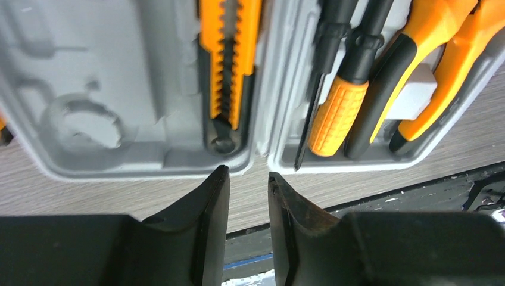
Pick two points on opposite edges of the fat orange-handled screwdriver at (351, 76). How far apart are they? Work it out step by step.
Actual size ≈ 1.7 cm
Opposite edges: (338, 70), (368, 83)
Size in the image = sqrt((368 - 338)^2 + (83 - 70)^2) = 33 px
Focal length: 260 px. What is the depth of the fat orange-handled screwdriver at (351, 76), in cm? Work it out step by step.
Depth = focal length * actual size / size in the image = 260 * 1.7 / 33 = 13.4 cm
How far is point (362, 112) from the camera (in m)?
0.150
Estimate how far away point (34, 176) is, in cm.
17.4
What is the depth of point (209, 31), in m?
0.107
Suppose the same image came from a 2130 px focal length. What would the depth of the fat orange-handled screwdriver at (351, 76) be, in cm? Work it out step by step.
Depth = focal length * actual size / size in the image = 2130 * 1.7 / 33 = 109.7 cm
